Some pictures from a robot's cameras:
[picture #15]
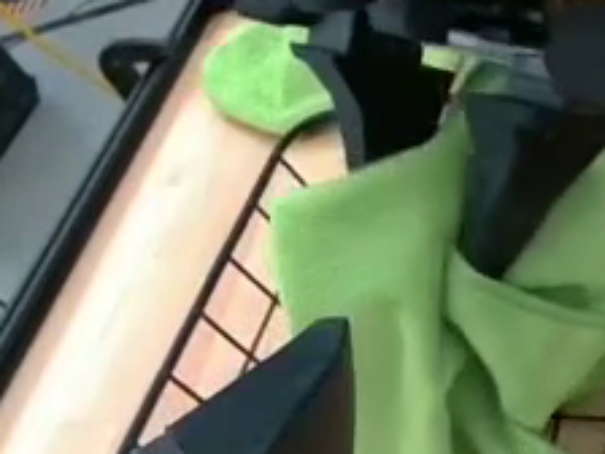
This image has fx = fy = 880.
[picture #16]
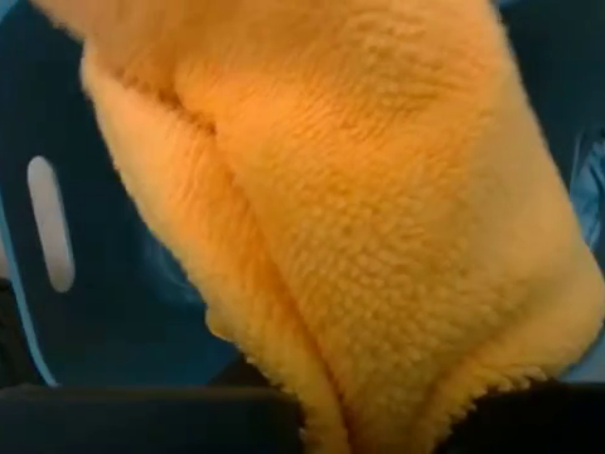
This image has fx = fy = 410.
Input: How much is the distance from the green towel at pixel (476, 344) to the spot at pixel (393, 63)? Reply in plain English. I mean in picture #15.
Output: They're about 4 in apart.
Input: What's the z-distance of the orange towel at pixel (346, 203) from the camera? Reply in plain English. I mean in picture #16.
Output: Estimated at 2 in.
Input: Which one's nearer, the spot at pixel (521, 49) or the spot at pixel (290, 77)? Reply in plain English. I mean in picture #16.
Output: The closer one is the spot at pixel (290, 77).
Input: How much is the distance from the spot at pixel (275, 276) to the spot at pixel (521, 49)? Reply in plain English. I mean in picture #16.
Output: Around 6 in.
